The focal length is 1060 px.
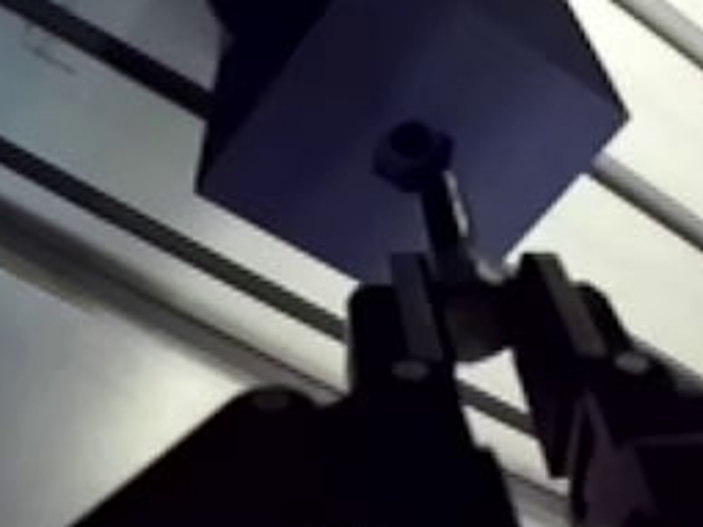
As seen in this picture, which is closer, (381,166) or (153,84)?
(381,166)

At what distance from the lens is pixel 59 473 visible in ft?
1.29

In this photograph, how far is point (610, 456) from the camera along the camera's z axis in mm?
125

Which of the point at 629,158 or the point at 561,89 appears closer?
the point at 561,89

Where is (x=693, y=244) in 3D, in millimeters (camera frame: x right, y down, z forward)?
(119, -6, 354)

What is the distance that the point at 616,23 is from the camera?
11.86 inches

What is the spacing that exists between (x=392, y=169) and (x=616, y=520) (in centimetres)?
13.7

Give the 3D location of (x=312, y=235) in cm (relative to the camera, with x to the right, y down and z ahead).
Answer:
(-0.9, -0.7, 25.6)

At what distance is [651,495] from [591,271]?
0.832 feet

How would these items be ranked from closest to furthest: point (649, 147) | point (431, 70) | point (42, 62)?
point (431, 70) < point (42, 62) < point (649, 147)

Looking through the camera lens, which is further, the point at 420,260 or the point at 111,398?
the point at 111,398

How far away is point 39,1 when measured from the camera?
0.30 m

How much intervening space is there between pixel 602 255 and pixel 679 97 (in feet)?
0.20

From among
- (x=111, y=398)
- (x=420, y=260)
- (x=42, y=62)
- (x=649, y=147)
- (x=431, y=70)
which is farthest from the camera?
(x=111, y=398)

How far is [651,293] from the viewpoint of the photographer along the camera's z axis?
36.2cm

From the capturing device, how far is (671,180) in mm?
334

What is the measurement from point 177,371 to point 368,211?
0.446ft

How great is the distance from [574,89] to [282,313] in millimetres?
158

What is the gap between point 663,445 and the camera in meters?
0.12

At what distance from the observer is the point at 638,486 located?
0.372 ft

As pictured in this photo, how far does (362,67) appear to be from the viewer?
0.760 ft

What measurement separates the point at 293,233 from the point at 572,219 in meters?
0.12

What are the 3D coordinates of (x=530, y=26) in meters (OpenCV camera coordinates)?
(0.043, -0.056, 0.245)
